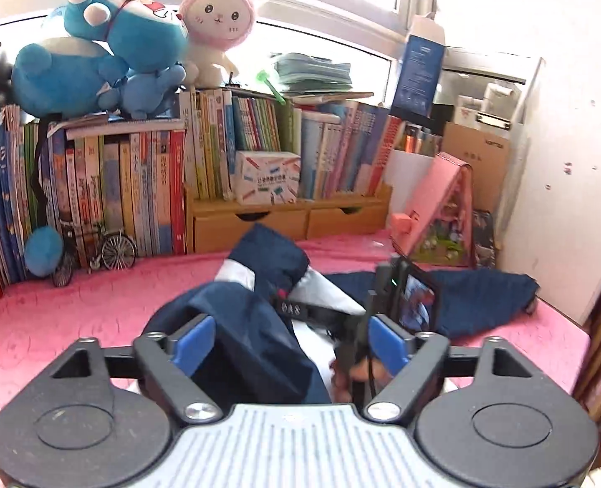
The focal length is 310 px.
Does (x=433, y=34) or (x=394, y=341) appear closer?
(x=394, y=341)

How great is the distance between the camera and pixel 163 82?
0.40m

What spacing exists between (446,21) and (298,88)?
0.61 meters

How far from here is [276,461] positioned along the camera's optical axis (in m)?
0.04

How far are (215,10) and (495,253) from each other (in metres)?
0.80

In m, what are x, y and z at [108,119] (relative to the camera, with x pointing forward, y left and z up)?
(0.375, 0.286, 0.186)

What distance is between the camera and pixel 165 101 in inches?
16.78

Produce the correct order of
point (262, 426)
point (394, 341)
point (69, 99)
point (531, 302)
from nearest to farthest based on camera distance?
point (262, 426) < point (394, 341) < point (69, 99) < point (531, 302)

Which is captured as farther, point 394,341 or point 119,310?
point 119,310

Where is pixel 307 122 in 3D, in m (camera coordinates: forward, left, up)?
(0.581, -0.015, 0.237)

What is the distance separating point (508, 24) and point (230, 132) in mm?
792

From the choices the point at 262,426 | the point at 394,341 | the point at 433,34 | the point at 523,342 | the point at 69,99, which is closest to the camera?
the point at 262,426

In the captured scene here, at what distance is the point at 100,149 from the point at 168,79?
15.0 cm

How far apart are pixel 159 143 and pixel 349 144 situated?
384 mm

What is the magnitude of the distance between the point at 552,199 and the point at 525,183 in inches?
3.24

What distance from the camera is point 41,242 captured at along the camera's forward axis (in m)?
0.33

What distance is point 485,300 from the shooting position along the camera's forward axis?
1.474ft

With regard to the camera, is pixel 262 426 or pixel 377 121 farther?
pixel 377 121

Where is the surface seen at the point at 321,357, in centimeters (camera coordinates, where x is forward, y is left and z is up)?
(31.6, -2.2, -12.0)

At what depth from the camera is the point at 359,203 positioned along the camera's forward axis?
2.162ft

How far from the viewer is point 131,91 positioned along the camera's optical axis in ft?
1.26

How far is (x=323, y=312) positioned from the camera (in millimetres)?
280

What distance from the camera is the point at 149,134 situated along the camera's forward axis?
0.42 m
